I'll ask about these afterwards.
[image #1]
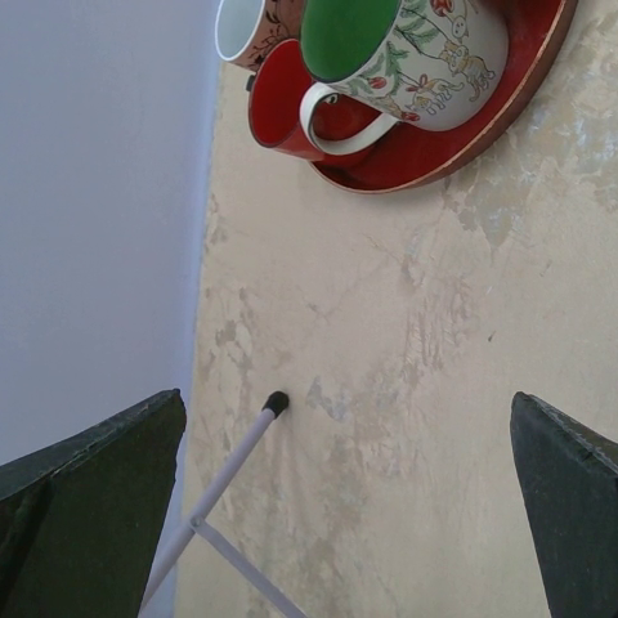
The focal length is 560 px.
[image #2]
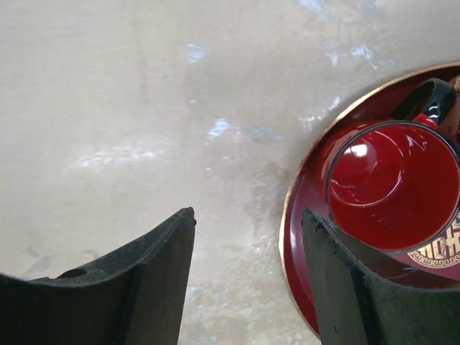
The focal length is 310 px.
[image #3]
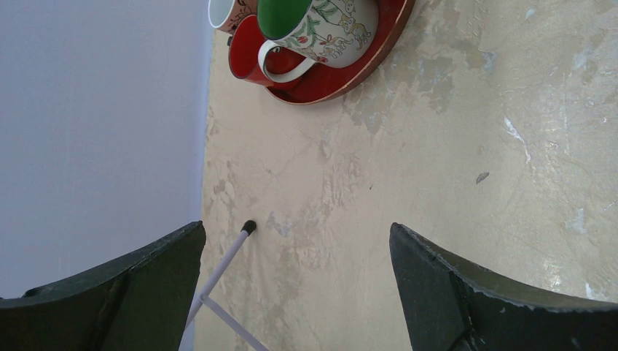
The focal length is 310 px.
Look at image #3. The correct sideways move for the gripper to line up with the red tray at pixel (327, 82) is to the right.
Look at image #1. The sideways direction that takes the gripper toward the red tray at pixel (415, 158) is right.
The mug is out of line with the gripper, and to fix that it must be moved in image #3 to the left.
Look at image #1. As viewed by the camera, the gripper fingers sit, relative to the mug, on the left.
